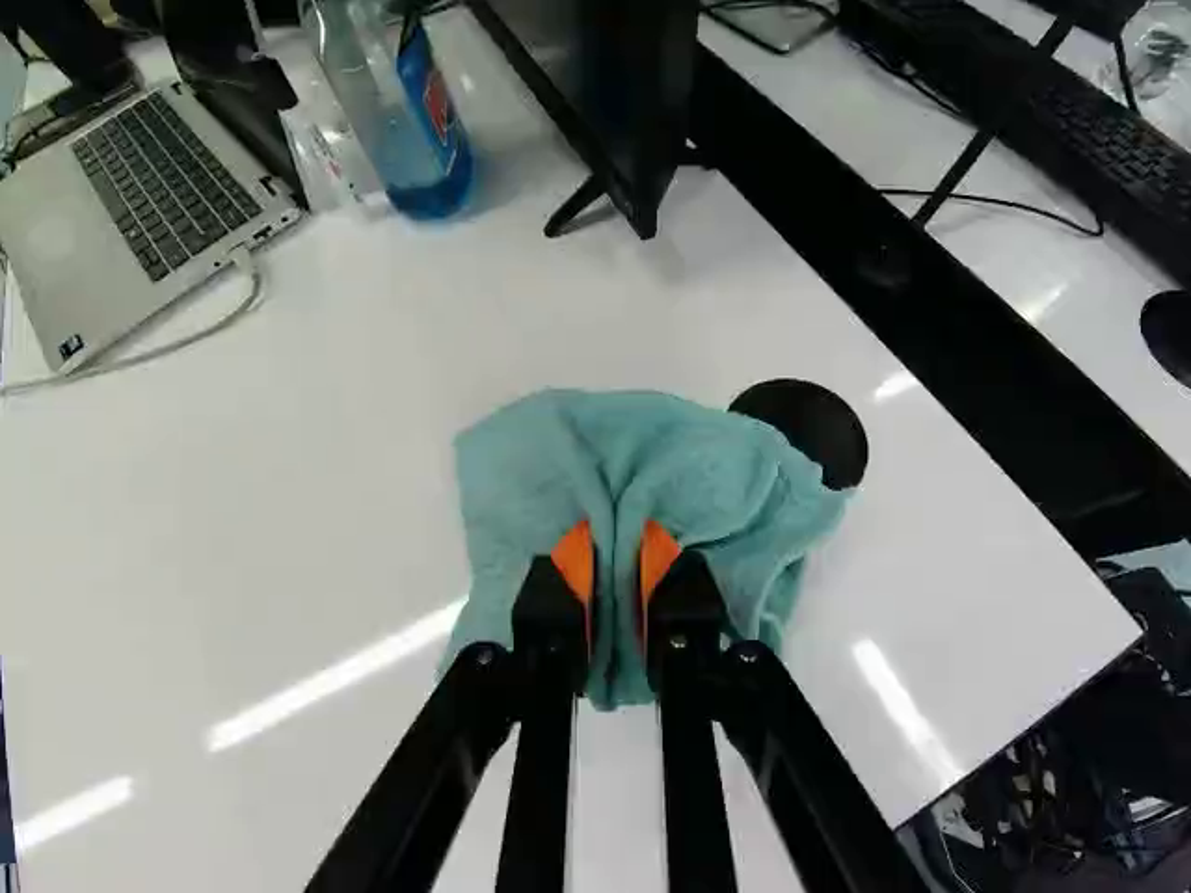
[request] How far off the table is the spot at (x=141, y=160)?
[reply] Its height is 0.6 inches.
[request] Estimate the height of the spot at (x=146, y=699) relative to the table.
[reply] It's 0.0 inches up.
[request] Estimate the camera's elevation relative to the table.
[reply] The camera is at 10.0 inches.
